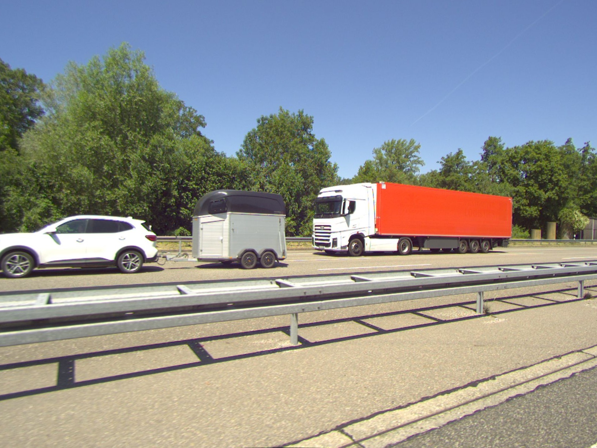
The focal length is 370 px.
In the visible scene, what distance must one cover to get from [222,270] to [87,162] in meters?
16.1

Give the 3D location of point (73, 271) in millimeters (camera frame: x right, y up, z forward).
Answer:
(-6430, -1309, 10229)

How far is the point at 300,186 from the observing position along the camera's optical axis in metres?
28.9

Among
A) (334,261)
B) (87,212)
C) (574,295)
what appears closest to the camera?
(574,295)

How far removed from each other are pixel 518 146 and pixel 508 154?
1.84m

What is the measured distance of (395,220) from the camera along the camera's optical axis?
71.4 ft

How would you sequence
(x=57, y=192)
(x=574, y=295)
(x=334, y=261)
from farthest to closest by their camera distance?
(x=57, y=192) → (x=334, y=261) → (x=574, y=295)

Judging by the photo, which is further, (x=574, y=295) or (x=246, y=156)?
(x=246, y=156)

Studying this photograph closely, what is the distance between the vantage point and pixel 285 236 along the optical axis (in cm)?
1366

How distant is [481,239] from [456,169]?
97.7ft

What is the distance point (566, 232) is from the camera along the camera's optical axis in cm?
5169

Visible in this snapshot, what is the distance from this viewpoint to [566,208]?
51.5m

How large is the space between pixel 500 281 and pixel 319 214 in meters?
8.50

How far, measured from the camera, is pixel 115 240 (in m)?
10.5

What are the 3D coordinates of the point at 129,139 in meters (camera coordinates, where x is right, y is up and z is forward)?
(-10.16, 4.87, 21.68)

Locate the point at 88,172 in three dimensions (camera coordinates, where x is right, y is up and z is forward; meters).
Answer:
(-12.31, 2.89, 21.08)

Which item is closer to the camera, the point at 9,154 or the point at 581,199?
the point at 9,154

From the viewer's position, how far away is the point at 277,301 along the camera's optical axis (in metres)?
4.14

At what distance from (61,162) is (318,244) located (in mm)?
16451

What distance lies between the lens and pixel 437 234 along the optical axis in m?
24.4

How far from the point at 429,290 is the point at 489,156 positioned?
57.6 m

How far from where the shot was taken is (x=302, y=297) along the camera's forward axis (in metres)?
4.36

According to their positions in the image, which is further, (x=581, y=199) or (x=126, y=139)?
(x=581, y=199)
